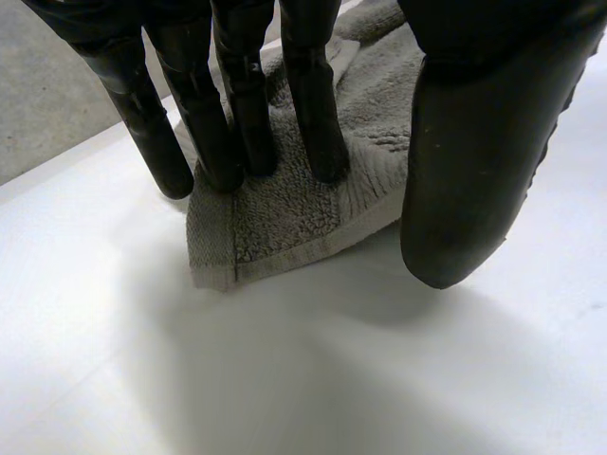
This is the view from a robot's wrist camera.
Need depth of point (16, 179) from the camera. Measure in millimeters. 516 mm.
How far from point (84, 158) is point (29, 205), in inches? 4.2 in.
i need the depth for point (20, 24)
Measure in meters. 0.508 m.
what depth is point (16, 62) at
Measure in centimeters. 51.3 cm.
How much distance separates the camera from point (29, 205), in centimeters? 42.3 cm.
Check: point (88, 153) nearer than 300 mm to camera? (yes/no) No.
